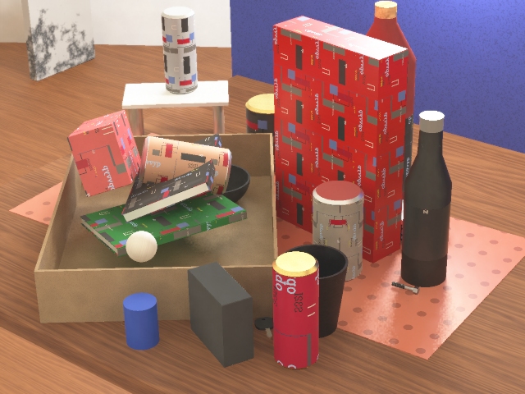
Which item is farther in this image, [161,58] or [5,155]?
[161,58]

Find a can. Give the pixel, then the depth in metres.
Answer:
(295, 309), 1.300 metres

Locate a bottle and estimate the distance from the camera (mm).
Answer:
[426, 208], 1443 mm

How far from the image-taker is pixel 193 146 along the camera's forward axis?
159.7 centimetres

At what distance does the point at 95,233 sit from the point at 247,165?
326 mm

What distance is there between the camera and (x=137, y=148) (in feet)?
5.791

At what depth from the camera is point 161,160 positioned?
157.5cm

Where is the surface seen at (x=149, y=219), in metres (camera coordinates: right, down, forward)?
(-0.153, 0.031, 1.552)

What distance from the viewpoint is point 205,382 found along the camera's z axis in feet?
4.347

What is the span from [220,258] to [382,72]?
0.345 meters

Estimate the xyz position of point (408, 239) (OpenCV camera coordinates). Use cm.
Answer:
(18.8, 5.5, 147.8)

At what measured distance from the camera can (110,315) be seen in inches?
56.51

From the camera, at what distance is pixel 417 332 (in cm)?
140.6

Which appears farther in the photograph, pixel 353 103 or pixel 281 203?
pixel 281 203

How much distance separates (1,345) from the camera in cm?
276.4

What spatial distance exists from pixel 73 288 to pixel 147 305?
109 mm

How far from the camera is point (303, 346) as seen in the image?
1324 mm

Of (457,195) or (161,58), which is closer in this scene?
(457,195)

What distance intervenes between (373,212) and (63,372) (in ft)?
4.450
